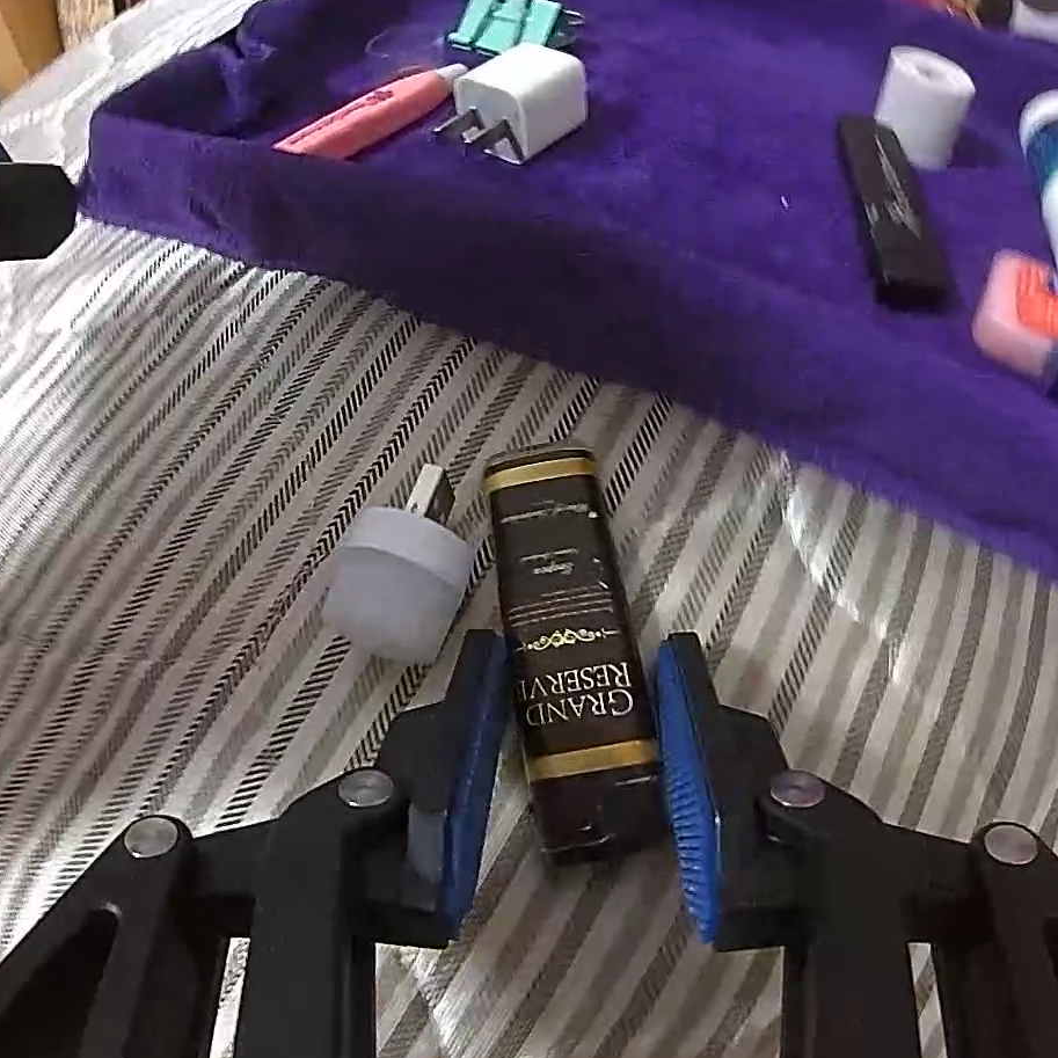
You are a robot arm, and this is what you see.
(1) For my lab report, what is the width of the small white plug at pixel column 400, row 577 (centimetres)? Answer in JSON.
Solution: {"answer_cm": 2.3}
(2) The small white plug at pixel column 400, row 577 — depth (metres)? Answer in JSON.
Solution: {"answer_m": 0.114}
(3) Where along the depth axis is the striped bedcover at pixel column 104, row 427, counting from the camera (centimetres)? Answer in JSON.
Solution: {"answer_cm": 15.5}
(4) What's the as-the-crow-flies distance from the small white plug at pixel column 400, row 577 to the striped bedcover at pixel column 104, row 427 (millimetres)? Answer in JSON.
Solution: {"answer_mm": 106}
